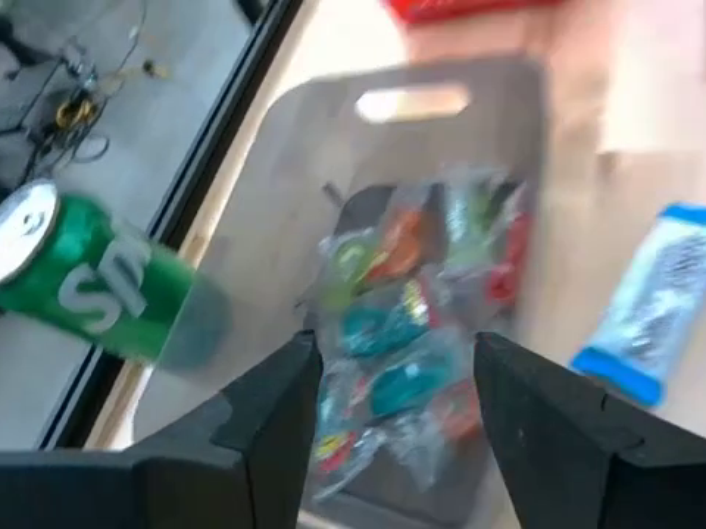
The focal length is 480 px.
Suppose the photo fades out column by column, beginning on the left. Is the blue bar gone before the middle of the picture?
No

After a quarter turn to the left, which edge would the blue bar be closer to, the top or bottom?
Top

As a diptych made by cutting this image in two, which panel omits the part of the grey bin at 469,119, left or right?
Left

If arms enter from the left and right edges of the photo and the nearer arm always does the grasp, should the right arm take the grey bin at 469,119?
Yes

